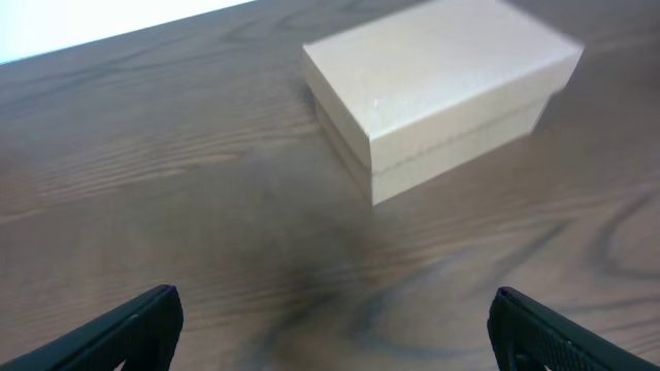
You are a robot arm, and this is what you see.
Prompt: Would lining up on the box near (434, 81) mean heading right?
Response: yes

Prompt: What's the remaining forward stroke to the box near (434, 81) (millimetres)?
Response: Still 200 mm.

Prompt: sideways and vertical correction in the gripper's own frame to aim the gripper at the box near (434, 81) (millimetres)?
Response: Go 80 mm right and 30 mm up.

